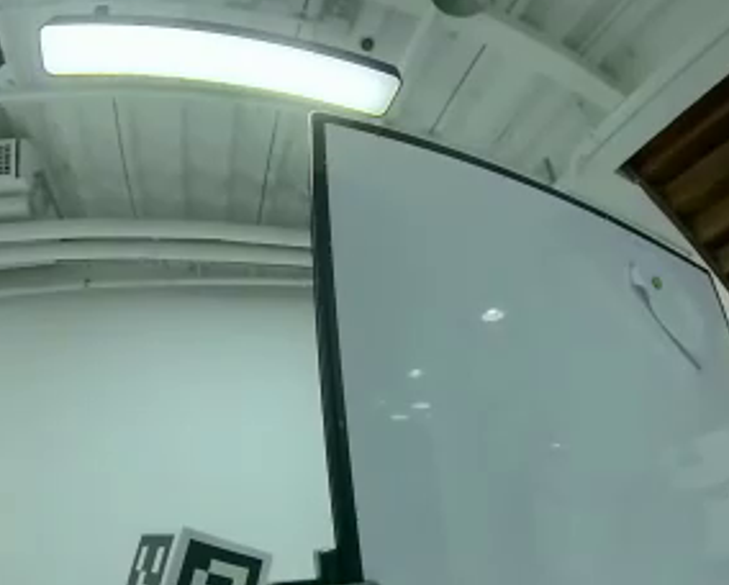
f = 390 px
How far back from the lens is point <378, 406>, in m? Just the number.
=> 0.37
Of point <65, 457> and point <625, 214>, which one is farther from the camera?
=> point <625, 214>
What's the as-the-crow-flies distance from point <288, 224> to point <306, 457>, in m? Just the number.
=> 1.39
